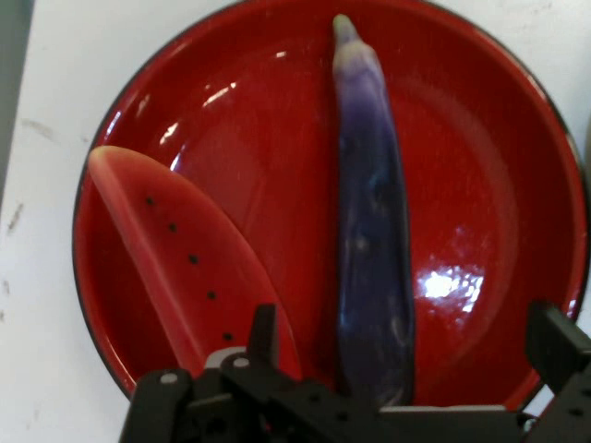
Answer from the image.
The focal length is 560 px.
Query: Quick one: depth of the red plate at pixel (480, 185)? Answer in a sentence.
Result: The range from the camera to the red plate at pixel (480, 185) is 285 mm.
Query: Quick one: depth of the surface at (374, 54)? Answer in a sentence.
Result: The range from the camera to the surface at (374, 54) is 279 mm.
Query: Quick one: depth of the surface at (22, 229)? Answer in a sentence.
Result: The range from the camera to the surface at (22, 229) is 319 mm.
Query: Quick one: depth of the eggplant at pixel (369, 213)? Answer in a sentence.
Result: The range from the camera to the eggplant at pixel (369, 213) is 256 mm.
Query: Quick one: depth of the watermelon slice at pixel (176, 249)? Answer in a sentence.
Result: The range from the camera to the watermelon slice at pixel (176, 249) is 237 mm.
